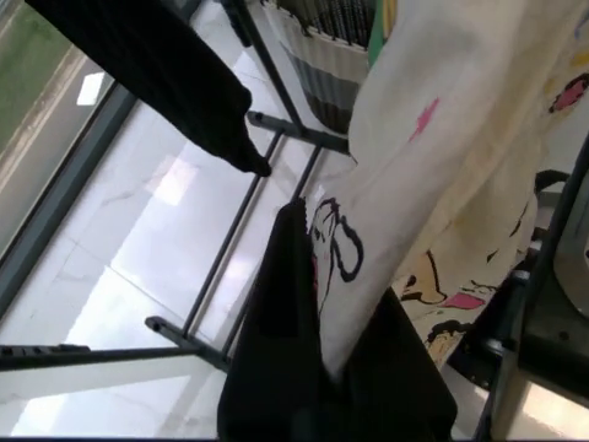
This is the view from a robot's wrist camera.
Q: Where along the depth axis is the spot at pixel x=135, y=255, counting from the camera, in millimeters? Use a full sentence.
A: Seen from the camera, the spot at pixel x=135, y=255 lies at a depth of 1280 millimeters.
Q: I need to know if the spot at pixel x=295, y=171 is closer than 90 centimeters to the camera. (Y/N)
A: N.
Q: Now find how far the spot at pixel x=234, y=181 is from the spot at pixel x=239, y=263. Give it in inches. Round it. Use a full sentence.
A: The actual distance between the spot at pixel x=239, y=263 and the spot at pixel x=234, y=181 is close to 11 inches.
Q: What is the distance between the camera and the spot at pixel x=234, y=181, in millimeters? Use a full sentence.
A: The z-distance from the camera to the spot at pixel x=234, y=181 is 1278 millimeters.
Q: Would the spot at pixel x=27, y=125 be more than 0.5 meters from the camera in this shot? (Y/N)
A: Y.
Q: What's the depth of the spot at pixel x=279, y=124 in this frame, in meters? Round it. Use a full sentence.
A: From the viewpoint of this photo, the spot at pixel x=279, y=124 is 1.28 meters away.
